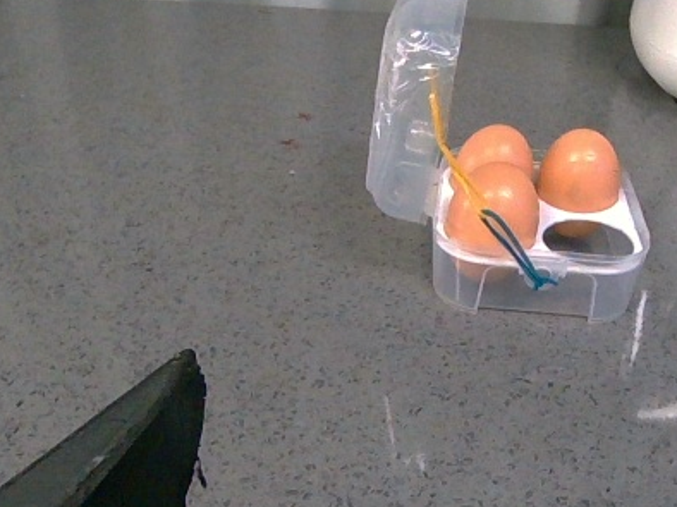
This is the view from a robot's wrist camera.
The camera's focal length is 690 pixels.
how far do I still have to push forward to be even with the box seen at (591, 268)
Measure in centimeters. Return JSON. Answer: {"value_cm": 17.7}
Tell me which way, left or right, the TCP should go for the box. Return JSON. Answer: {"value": "right"}
